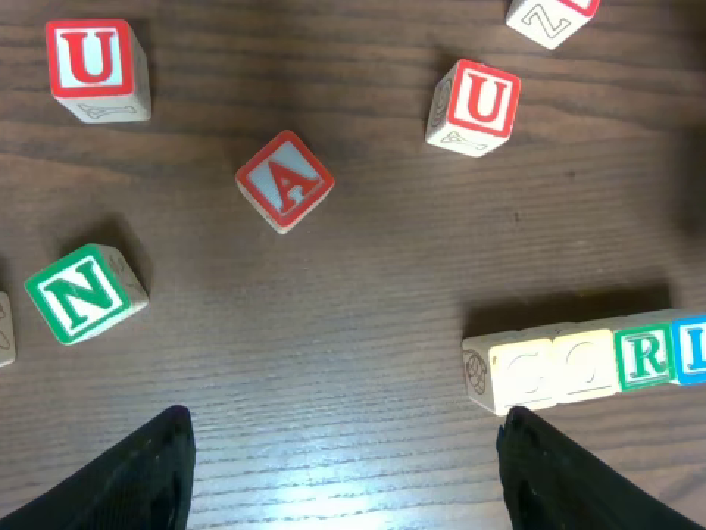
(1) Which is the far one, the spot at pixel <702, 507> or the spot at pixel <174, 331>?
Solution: the spot at pixel <702, 507>
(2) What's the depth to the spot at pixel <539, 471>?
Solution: about 74 millimetres
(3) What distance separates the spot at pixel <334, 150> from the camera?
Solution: about 226 millimetres
